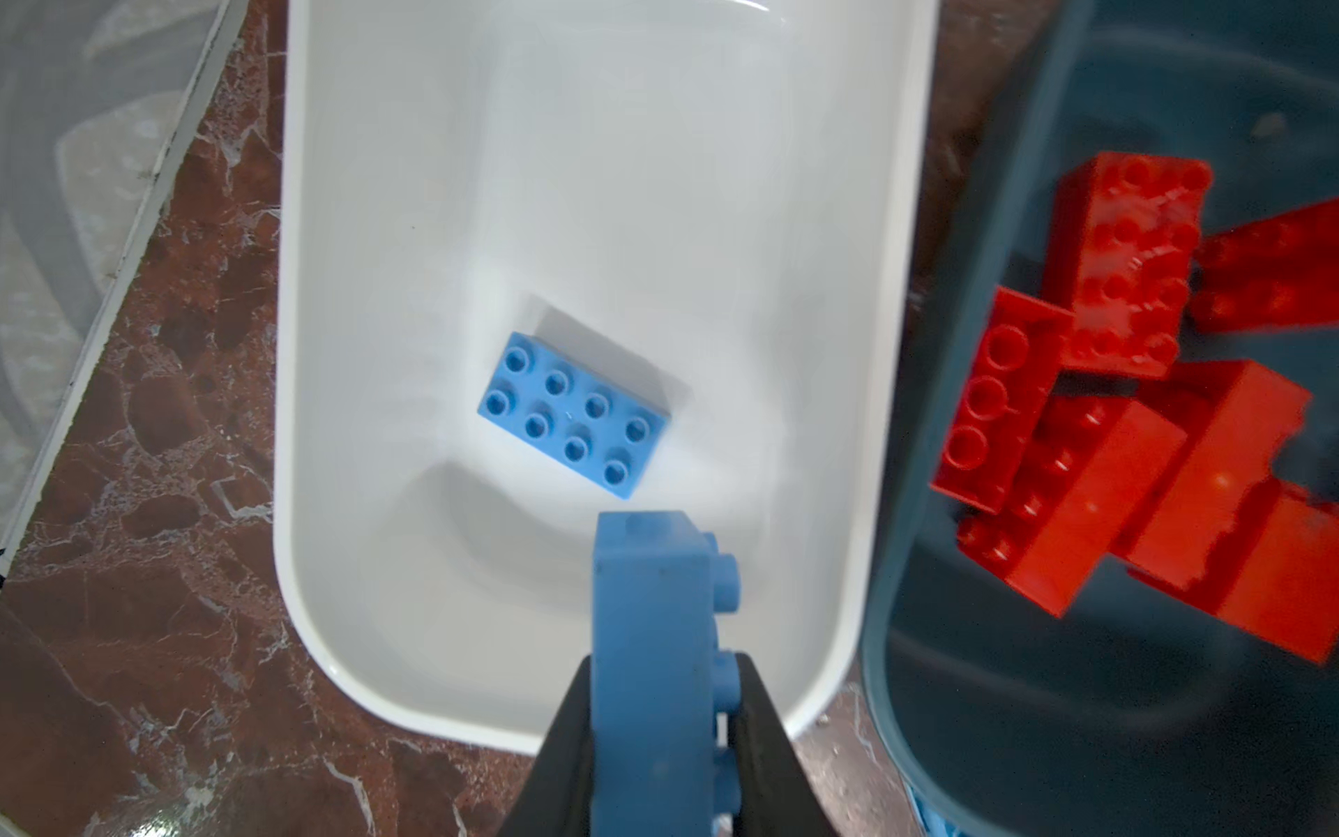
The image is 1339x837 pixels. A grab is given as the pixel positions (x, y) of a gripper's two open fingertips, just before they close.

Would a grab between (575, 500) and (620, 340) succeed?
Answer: Yes

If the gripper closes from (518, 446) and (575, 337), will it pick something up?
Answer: Yes

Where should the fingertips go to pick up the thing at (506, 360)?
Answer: [[550, 478], [614, 345]]

